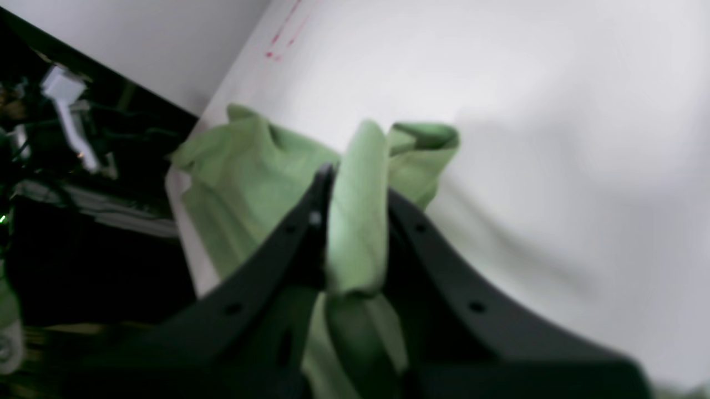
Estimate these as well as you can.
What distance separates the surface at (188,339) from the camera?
0.050 m from the camera.

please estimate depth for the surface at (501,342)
Roughly 0.049 m from the viewpoint.

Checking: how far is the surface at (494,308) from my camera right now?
Maybe 0.057 m.

